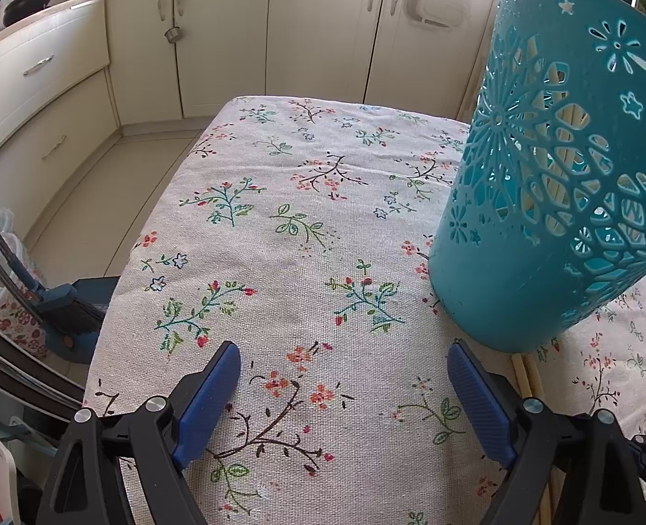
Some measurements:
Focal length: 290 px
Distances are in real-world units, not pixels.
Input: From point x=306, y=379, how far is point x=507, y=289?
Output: 3.7 in
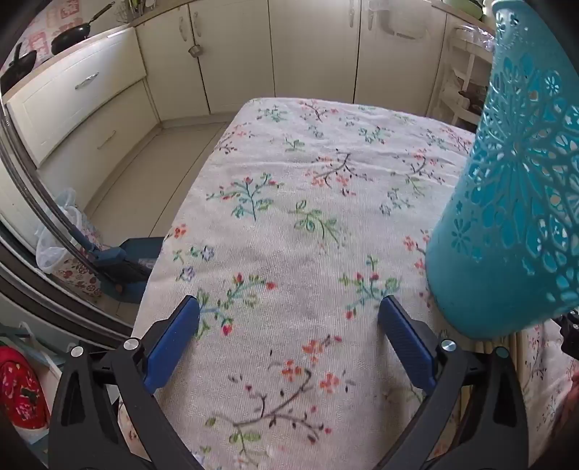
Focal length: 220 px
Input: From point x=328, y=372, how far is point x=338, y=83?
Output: 41.5 in
